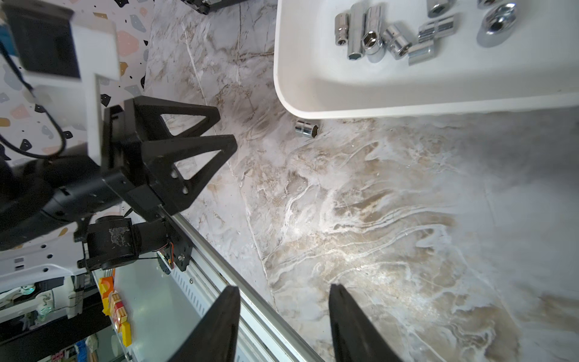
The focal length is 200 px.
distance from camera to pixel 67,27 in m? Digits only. 0.114
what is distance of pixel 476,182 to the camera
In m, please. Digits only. 0.172
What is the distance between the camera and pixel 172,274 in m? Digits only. 0.475
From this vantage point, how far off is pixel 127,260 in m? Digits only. 0.395
